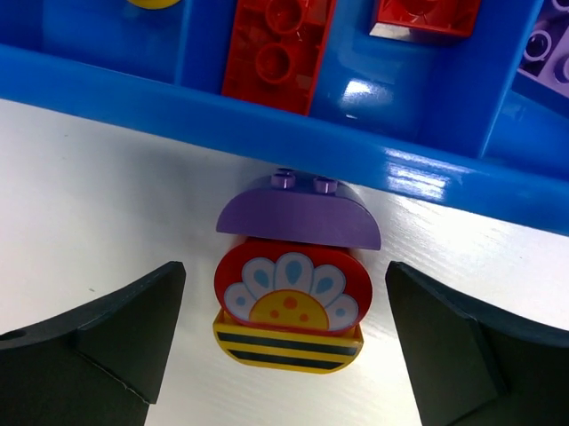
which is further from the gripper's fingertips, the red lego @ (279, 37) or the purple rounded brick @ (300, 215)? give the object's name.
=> red lego
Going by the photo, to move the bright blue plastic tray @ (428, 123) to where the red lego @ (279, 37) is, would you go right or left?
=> left
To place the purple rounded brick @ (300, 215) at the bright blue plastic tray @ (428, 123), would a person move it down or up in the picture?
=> up
